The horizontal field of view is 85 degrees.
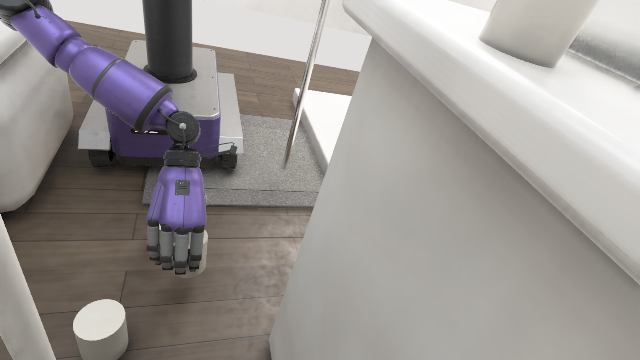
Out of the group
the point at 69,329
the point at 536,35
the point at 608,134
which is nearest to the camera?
the point at 608,134

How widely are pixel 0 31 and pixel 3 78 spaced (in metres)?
0.159

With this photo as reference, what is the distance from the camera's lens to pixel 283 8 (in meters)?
3.781

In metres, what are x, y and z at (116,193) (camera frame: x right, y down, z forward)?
(-0.726, 0.048, 1.241)

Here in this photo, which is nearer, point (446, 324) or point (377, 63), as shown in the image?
point (446, 324)

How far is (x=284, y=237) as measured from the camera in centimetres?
128.7

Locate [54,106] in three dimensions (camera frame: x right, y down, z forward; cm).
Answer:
(-89.7, -24.8, 117.5)

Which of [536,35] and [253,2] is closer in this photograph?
[536,35]

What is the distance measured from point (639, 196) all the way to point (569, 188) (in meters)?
0.031

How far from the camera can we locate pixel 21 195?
3.339 feet

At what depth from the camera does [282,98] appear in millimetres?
2214

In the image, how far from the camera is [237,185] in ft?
4.628

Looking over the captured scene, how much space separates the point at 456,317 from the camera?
312 millimetres

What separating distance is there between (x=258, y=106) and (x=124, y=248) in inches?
46.71

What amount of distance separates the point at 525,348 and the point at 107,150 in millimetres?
1384

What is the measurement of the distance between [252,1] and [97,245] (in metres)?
3.330

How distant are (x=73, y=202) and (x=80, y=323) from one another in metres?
0.549

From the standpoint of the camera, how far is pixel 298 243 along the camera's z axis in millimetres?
1282

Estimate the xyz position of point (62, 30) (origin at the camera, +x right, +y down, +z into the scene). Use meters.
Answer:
(-0.590, -0.342, 0.797)

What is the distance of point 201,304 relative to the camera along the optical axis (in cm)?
100.0

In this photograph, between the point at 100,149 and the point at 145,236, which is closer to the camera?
the point at 145,236

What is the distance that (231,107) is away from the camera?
5.077ft

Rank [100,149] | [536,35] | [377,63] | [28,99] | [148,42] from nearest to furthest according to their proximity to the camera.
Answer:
1. [536,35]
2. [377,63]
3. [28,99]
4. [100,149]
5. [148,42]
